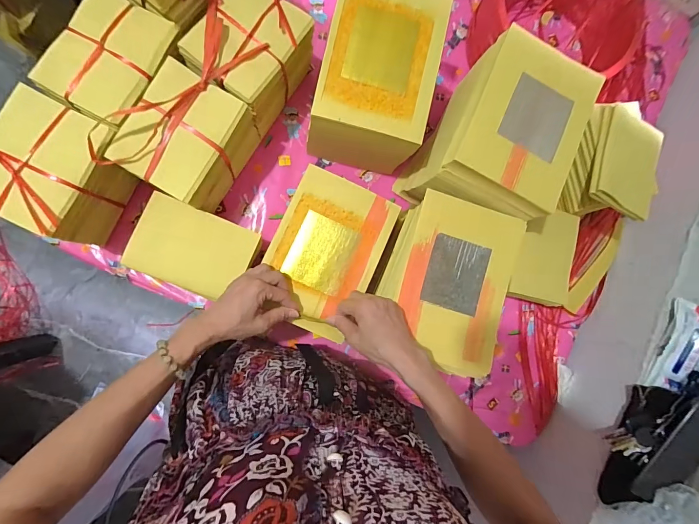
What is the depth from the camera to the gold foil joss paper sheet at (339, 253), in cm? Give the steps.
Edge pixels: (360, 185), (296, 325)
True size across the line of sight: about 23.4 cm
Size in pixels = sqrt((360 - 296)^2 + (325 - 185)^2) = 154 px
Focal length: about 350 px
Depth = focal length * true size / size in pixels = 350 * 23.4 / 154 = 53.2 cm
